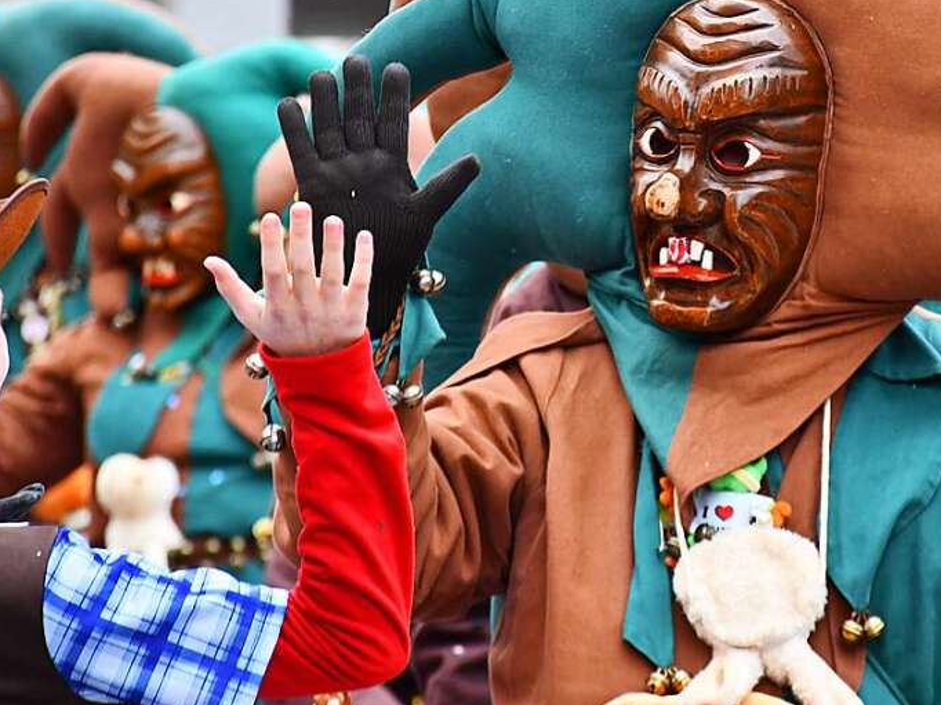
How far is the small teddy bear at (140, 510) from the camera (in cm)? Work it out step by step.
Edge pixels: (161, 456), (161, 566)
True span ≈ 24.4 cm
Span in pixels = 566 - 456 = 110 px
Focal length ≈ 4810 px
Distance = focal length · true span / span in pixels = 4810 · 24.4 / 110 = 1066.9 cm
